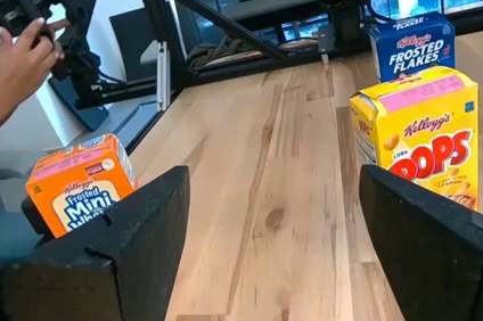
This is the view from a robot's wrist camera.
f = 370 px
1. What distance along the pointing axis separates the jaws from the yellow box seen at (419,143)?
5.1 inches
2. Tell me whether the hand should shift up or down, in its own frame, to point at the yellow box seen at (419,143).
Down
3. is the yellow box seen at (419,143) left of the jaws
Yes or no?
No
